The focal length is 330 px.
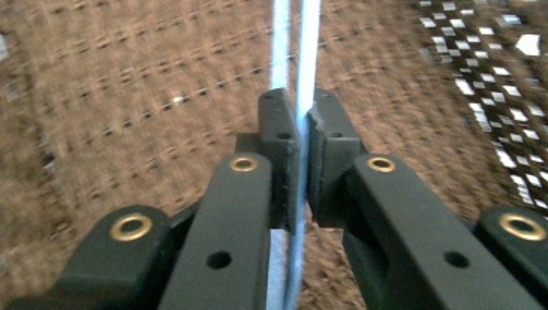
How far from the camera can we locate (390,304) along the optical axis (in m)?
0.064

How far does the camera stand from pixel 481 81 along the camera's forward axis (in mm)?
198

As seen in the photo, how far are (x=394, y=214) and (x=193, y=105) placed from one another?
14.6 cm

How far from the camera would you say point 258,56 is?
19.7cm

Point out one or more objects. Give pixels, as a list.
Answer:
- blue wire (303, 78)

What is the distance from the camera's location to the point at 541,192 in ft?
0.634

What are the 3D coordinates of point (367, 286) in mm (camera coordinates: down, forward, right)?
(30, 75, 21)

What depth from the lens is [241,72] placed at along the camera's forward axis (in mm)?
194

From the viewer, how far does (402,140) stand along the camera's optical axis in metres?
0.204

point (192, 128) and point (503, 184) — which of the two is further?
point (503, 184)

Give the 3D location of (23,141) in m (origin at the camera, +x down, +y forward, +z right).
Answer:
(-0.007, 0.155, -0.121)

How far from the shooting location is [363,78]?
20.7cm

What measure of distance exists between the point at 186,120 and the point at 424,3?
175 mm

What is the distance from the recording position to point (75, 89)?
0.175m

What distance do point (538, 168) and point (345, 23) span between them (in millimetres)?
145

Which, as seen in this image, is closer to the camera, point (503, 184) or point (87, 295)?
point (87, 295)

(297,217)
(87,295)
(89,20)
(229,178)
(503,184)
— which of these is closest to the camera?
(87,295)

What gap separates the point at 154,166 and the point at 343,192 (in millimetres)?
121
